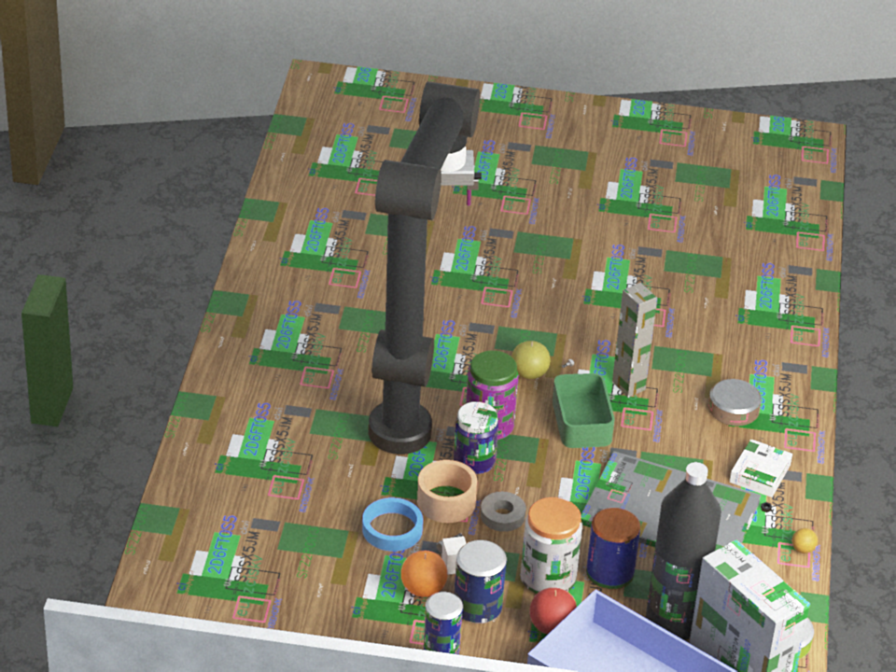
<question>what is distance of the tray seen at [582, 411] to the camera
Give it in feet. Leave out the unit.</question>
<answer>13.5</answer>
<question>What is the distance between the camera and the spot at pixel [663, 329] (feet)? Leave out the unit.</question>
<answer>14.0</answer>
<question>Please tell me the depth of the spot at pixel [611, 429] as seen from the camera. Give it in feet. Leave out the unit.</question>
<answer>13.2</answer>
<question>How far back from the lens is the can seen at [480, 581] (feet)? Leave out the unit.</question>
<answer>12.1</answer>
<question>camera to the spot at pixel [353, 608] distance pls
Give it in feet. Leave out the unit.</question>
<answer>12.3</answer>
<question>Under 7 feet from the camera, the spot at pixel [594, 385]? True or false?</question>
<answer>false</answer>
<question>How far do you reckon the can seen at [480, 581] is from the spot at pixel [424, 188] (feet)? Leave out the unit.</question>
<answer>1.9</answer>
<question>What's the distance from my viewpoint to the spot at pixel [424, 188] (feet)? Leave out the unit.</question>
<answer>12.0</answer>
